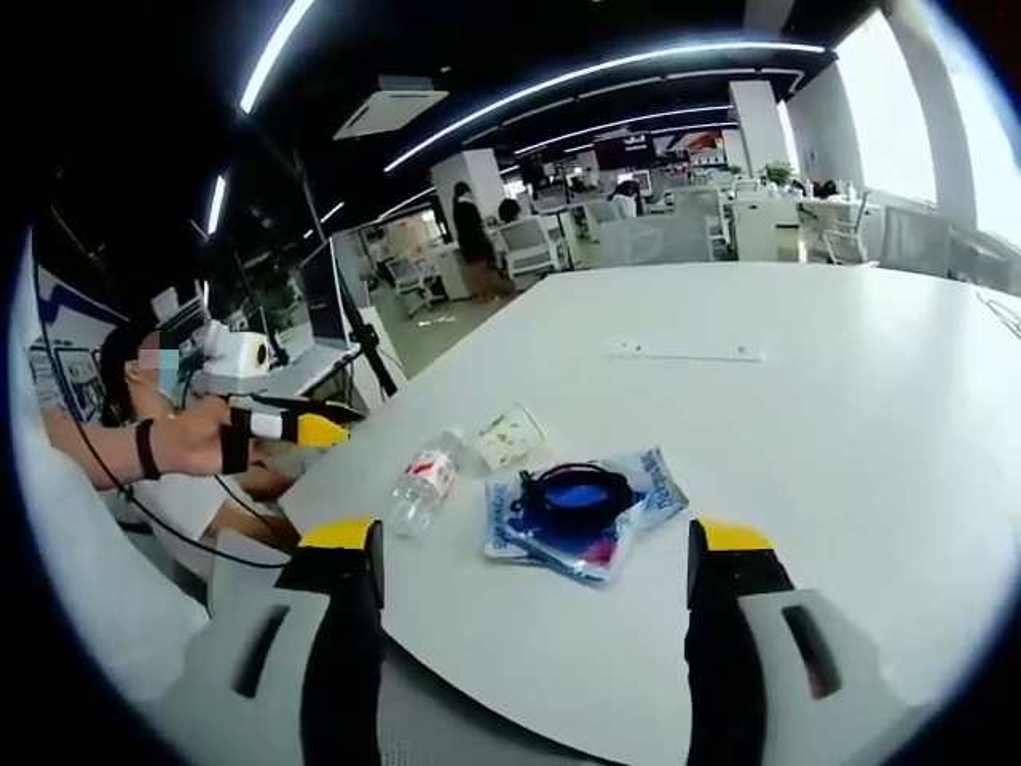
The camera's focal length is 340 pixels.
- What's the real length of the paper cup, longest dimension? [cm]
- Approx. 8.3 cm.
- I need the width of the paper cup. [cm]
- Approx. 5.9 cm.
